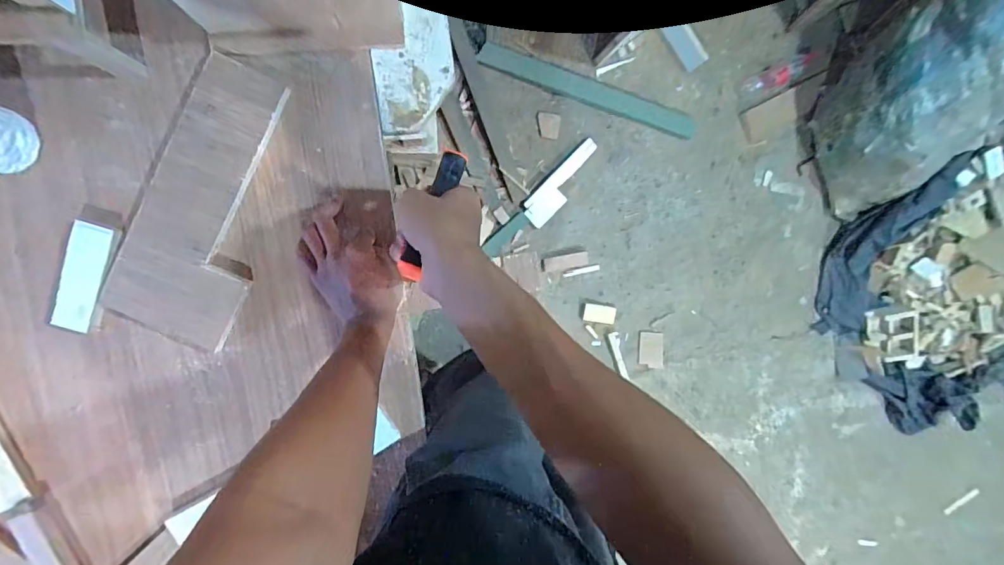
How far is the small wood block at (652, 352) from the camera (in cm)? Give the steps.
Edges: (651, 331), (651, 369)
Real size ≈ 11.5 cm
Apparent size = 369 − 331 = 38 px
Focal length ≈ 450 px
Depth = focal length × real size ÷ apparent size = 450 × 11.5 ÷ 38 = 136.2 cm
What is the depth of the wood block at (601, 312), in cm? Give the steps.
Edges: (583, 311), (616, 316)
Real size ≈ 9.8 cm
Apparent size = √((616 − 583)² + (316 − 311)²) = 33 px
Depth = focal length × real size ÷ apparent size = 450 × 9.8 ÷ 33 = 133.6 cm
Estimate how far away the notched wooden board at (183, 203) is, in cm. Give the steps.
Edges: (269, 76), (158, 331)
Real size ≈ 29.6 cm
Apparent size = √((269 − 158)² + (331 − 76)²) = 278 px
Depth = focal length × real size ÷ apparent size = 450 × 29.6 ÷ 278 = 47.9 cm
